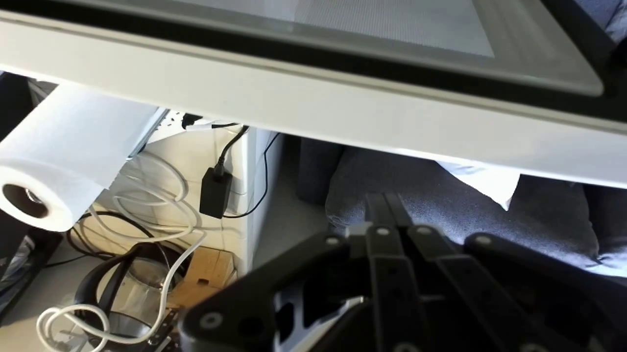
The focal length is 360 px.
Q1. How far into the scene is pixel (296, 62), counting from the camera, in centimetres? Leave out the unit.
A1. 16.0

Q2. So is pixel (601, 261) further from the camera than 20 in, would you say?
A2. yes

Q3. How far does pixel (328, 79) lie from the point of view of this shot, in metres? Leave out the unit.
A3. 0.159

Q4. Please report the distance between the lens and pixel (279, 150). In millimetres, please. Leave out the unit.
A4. 1050

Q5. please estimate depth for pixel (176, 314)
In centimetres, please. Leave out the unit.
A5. 78.7

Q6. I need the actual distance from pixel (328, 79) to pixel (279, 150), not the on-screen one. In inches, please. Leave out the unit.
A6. 35.4

